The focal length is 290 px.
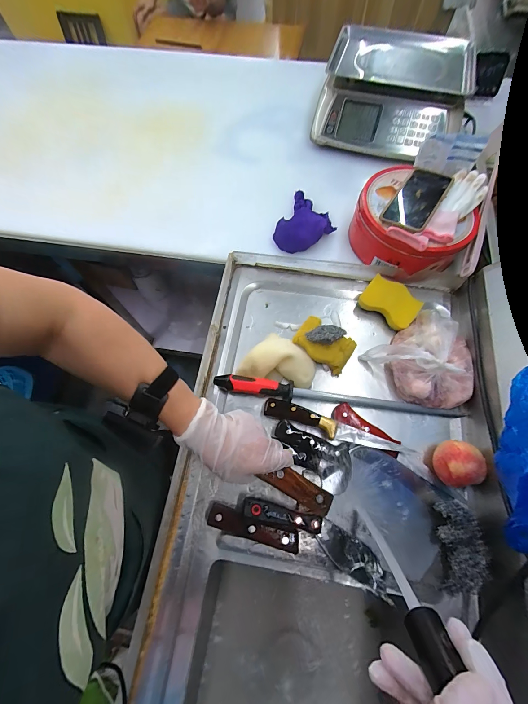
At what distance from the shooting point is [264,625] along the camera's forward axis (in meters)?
0.557

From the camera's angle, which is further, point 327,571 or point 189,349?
point 189,349

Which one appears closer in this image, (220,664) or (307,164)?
(220,664)

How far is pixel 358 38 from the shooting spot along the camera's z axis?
70.8 cm

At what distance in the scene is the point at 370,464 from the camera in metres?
0.450

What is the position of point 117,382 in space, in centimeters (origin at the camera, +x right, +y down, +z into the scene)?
(-16.3, 3.4, 32.4)

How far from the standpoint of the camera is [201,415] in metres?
0.352

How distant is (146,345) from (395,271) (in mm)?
482

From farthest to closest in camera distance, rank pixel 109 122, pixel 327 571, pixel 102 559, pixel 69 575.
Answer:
pixel 109 122, pixel 327 571, pixel 102 559, pixel 69 575

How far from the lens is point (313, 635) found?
1.786ft

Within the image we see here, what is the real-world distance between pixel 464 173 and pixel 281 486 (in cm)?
66.4

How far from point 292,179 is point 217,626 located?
1.026m

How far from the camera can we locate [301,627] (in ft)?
1.811

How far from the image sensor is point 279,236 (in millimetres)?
620

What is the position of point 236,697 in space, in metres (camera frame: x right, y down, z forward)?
(-0.048, 0.602, 0.506)

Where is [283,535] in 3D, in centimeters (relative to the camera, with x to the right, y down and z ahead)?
(2.9, 26.9, 42.6)

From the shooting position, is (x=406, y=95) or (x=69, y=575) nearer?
(x=69, y=575)

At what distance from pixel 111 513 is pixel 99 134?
116.7cm

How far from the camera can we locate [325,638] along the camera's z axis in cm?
54.1

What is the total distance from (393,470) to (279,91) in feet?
3.426

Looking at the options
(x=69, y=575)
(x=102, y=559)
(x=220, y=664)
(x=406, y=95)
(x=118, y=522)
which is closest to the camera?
(x=69, y=575)

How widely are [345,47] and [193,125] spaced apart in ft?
1.347

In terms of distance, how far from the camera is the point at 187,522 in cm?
44.9
